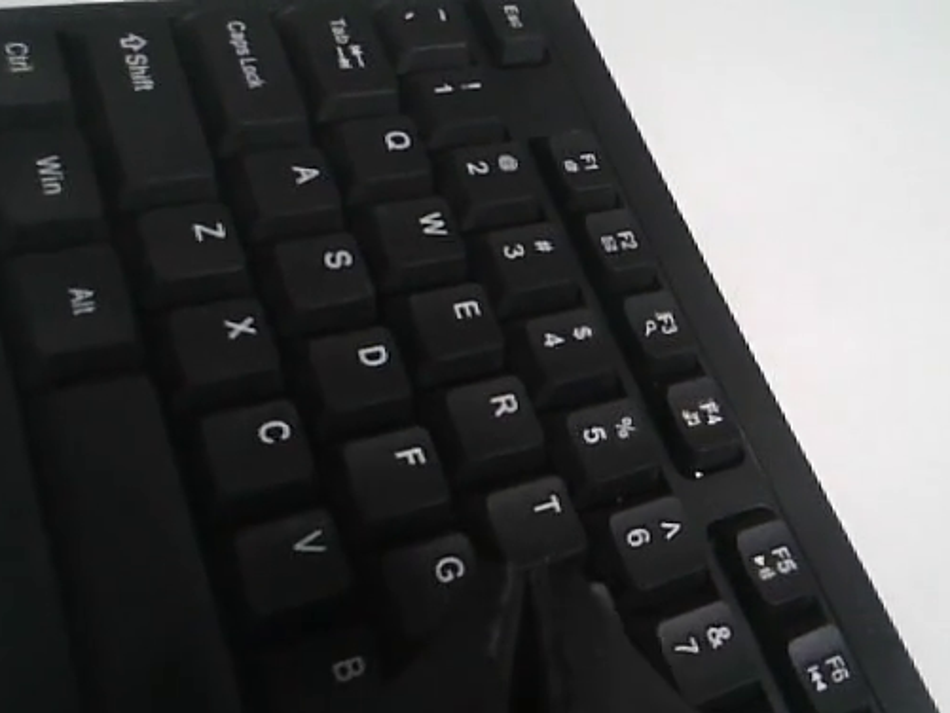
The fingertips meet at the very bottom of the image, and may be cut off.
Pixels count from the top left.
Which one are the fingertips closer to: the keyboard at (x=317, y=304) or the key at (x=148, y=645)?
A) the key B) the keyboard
A) the key
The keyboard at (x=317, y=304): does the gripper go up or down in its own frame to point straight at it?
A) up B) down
A) up
